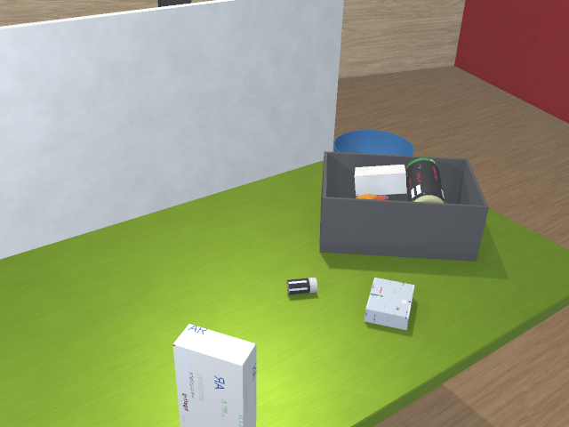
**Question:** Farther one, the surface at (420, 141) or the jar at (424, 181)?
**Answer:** That's the surface at (420, 141).

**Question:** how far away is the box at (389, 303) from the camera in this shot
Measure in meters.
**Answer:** Approximately 1.007 m.

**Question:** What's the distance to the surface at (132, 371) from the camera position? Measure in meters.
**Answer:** Somewhere near 0.902 m.

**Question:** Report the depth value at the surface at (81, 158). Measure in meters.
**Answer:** It's roughly 1.318 m from the lens.

